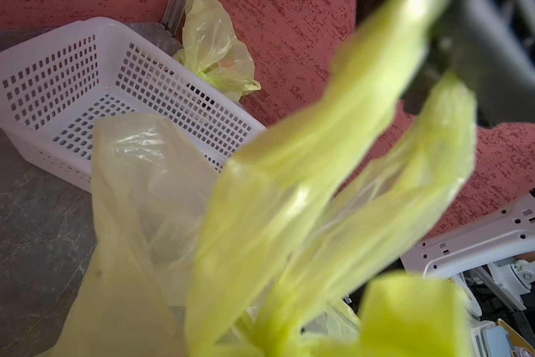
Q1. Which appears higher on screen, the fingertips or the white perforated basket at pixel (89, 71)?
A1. The white perforated basket at pixel (89, 71).

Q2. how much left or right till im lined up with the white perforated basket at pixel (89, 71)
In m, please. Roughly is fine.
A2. 0.26 m to the left.

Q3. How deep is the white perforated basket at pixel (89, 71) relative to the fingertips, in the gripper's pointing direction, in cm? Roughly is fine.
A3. Approx. 36 cm.

